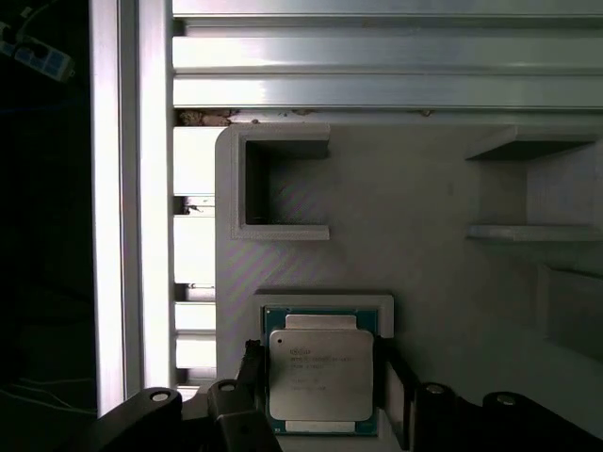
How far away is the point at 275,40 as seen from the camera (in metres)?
0.166

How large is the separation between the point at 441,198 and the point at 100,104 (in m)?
0.158

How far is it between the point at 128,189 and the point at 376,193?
11.2 cm

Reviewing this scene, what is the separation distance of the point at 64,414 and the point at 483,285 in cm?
124.8

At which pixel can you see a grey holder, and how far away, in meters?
(424, 245), 0.162 meters

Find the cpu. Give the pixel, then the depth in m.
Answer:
(320,378), 0.149 m

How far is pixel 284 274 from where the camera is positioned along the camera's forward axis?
16.4cm

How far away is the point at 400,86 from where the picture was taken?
0.166m

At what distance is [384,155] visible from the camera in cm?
16.1

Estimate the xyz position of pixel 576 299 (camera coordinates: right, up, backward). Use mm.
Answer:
(107, -26, -142)

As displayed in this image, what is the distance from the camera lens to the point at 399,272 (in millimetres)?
162

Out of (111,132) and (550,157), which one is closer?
(550,157)

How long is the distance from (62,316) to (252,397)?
1.128 m

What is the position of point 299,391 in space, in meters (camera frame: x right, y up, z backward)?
(0.000, -0.064, -0.150)

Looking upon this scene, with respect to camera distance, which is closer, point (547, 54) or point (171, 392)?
point (171, 392)

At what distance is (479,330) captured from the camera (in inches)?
6.41

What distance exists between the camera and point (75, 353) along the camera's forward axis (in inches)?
40.33

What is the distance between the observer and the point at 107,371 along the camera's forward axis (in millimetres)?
172

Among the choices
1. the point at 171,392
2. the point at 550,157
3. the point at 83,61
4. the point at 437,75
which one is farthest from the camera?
the point at 83,61
